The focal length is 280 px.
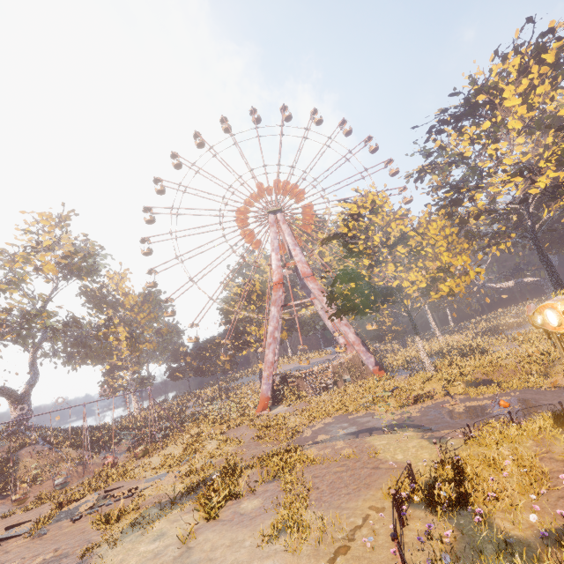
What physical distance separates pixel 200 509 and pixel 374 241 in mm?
24175

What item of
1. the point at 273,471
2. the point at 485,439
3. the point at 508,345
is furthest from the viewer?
the point at 508,345

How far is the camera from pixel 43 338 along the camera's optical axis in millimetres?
38500

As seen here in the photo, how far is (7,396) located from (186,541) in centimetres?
3647

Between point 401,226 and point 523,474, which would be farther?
point 401,226

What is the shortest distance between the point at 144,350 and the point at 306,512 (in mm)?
60806

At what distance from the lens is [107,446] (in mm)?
34594

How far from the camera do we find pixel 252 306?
166 feet

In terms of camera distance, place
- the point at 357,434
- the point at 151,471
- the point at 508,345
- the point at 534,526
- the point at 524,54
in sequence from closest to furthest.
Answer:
the point at 534,526, the point at 357,434, the point at 151,471, the point at 524,54, the point at 508,345

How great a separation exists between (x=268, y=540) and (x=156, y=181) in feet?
168

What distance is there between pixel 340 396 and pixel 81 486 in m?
23.5

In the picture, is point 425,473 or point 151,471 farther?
point 151,471

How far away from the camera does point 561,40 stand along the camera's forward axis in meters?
26.5

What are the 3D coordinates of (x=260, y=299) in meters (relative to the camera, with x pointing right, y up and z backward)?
(-4.07, -3.24, -53.12)

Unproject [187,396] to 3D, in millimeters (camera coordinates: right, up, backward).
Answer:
(-20849, -25116, -62062)

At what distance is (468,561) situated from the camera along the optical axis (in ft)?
21.7

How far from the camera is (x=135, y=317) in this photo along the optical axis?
5956 centimetres

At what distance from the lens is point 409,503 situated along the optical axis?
352 inches

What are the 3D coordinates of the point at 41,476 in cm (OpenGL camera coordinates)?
(-2259, -1828, -2653)

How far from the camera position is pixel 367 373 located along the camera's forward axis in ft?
121

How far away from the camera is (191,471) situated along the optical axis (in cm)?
1753

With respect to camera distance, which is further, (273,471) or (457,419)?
(457,419)

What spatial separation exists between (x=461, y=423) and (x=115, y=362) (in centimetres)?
6317
